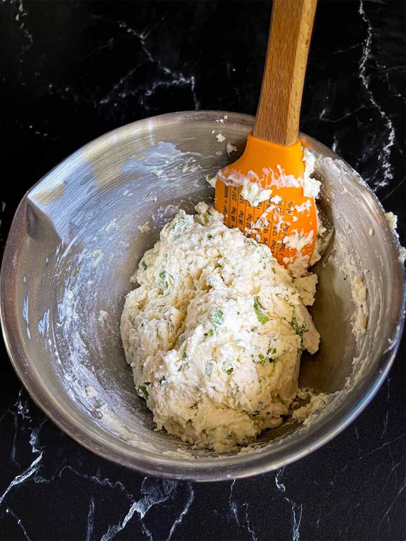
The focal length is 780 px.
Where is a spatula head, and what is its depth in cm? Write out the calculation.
Pixel: (270, 201)
Endpoints: (248, 136), (303, 268)
Size in the image = sqrt((303 - 248)^2 + (268 - 136)^2) = 143 px
True size ≈ 8.0 cm
Distance from the camera = focal length * true size / size in the image = 780 * 8.0 / 143 = 43.6 cm
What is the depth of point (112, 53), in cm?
52.4
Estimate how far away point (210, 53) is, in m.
0.522
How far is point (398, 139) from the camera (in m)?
0.506
